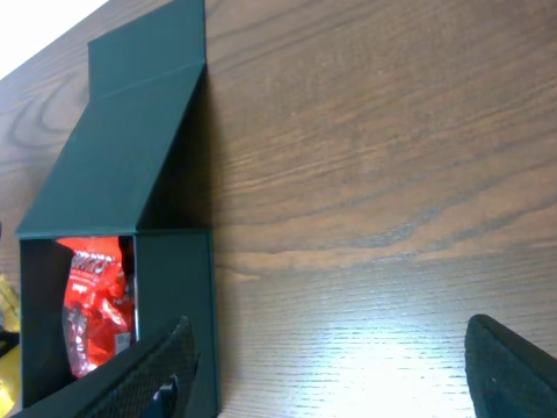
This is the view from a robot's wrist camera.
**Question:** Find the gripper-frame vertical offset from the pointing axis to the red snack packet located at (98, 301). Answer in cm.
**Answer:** down by 16.8 cm

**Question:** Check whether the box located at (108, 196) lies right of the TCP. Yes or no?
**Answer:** no

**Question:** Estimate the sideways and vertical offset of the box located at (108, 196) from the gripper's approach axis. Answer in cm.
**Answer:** left by 19.4 cm and down by 5.9 cm

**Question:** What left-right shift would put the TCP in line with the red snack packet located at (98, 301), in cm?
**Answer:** left by 22.7 cm

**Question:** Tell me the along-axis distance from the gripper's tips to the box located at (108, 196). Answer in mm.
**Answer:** about 234 mm

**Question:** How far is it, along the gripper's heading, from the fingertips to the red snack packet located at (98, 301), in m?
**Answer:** about 0.226 m

